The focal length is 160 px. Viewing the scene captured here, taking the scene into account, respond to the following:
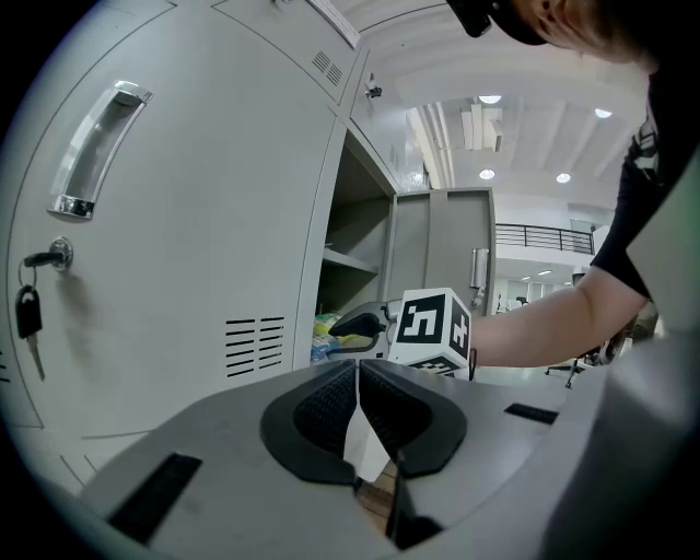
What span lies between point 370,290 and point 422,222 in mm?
248

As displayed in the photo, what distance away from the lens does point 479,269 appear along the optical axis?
0.315 meters

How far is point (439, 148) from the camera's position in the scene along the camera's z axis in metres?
3.825

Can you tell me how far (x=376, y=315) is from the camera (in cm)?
23.9

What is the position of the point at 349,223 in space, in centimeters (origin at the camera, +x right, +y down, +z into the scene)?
(-1.2, -20.2, 57.7)

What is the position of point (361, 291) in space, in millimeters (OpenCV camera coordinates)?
(28, 39, 525)

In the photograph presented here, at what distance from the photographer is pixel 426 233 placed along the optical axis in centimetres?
38.9

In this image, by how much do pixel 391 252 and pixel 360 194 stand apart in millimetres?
209

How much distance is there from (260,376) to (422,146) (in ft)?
18.308

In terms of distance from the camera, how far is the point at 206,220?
10.3 centimetres

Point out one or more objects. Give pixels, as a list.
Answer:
- closed door [198, 220]

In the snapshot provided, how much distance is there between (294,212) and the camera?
0.177 meters

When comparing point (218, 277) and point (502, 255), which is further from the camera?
point (502, 255)

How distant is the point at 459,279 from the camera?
1.111ft

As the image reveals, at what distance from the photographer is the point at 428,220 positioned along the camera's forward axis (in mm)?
387

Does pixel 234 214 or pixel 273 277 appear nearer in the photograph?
pixel 234 214

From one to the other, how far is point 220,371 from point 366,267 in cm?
37.9
